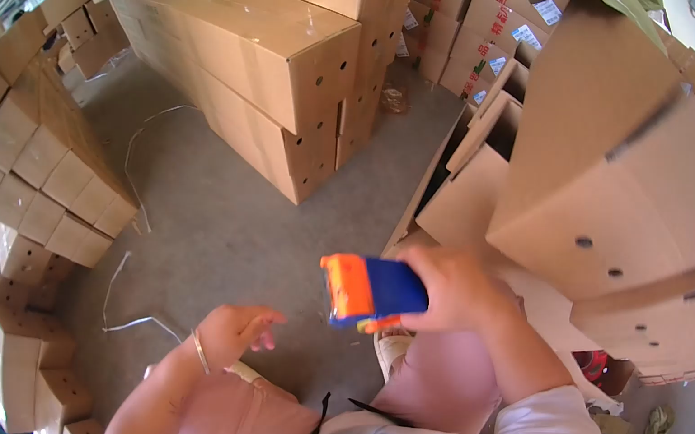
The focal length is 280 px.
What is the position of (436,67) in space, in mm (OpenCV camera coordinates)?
(386, -652, 1036)

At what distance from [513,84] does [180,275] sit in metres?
1.019

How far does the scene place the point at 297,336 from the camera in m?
0.693

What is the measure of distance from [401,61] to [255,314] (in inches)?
46.09

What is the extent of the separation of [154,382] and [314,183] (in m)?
0.687

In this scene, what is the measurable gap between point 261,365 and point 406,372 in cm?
45.8

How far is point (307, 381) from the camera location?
2.100 ft

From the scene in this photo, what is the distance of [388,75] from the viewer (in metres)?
1.065

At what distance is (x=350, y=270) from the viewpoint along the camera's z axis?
244 mm

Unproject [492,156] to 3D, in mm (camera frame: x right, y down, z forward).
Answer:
(202, -85, 344)

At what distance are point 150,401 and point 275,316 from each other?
8.01 inches

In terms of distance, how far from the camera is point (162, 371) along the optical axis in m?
0.227

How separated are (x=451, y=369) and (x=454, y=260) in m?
0.159

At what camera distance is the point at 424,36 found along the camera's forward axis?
93.7 cm

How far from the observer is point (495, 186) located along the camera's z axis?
1.166 ft

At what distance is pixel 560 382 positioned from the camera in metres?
0.220

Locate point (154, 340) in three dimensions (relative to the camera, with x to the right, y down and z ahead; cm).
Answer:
(-59.3, 37.7, 63.7)

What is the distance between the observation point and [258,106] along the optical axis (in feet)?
1.666
